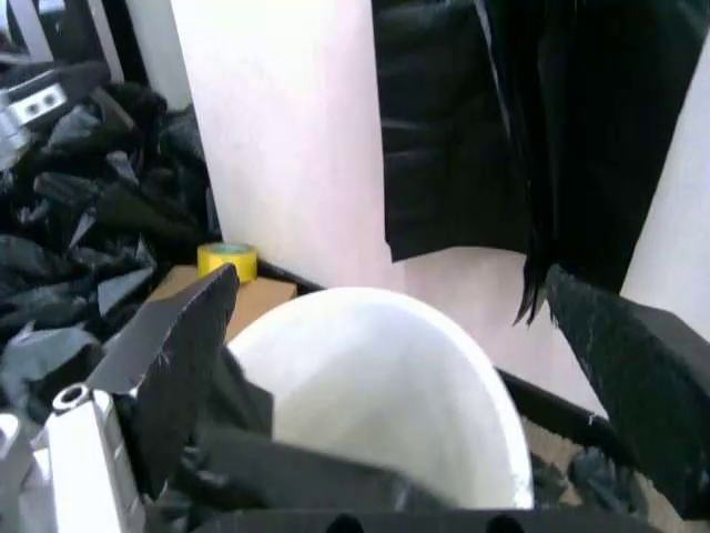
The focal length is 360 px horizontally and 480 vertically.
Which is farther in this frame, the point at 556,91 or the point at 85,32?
the point at 85,32

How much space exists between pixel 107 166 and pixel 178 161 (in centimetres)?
24.9

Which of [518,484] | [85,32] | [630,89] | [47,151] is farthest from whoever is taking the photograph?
[85,32]

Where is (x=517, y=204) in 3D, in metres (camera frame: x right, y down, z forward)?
(0.203, -0.059, 0.436)

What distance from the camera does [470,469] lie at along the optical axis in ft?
1.040

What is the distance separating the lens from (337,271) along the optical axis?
27.03 inches

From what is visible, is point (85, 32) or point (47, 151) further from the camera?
point (85, 32)

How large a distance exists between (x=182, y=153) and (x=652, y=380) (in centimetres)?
98.4

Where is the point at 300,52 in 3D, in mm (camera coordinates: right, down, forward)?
(-77, -246, 545)

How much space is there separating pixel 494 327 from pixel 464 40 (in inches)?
12.60

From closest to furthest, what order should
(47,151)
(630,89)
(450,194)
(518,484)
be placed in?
1. (518,484)
2. (630,89)
3. (450,194)
4. (47,151)

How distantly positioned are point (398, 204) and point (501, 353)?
0.253 m

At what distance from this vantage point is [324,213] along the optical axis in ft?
2.123

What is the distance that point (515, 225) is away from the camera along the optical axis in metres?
0.453

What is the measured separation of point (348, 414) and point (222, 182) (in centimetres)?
52.7

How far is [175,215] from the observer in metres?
0.777

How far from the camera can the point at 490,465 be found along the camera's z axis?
287 mm

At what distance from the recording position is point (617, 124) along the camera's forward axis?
0.322m

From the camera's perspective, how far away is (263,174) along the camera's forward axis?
69.5 centimetres

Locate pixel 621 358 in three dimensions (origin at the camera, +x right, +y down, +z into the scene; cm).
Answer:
(6.6, 1.6, 8.7)

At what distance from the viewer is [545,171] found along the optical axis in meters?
0.376

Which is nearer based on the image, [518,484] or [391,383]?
[518,484]

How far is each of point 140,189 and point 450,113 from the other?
0.608 m
